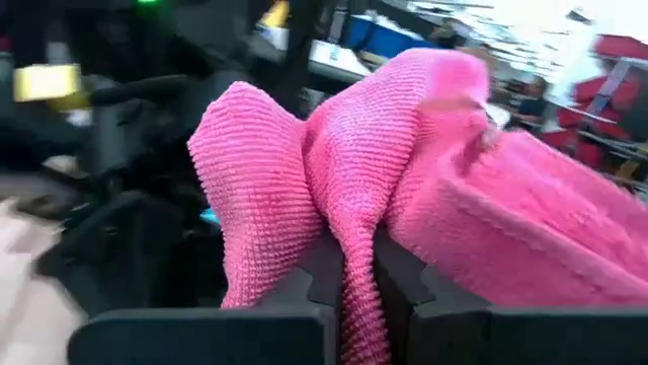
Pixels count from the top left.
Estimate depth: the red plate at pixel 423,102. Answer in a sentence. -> The camera can't see the red plate from here.
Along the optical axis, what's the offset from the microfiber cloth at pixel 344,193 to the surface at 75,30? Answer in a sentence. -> With the microfiber cloth at pixel 344,193 set to zero depth, the surface at 75,30 sits at 7.1 cm.
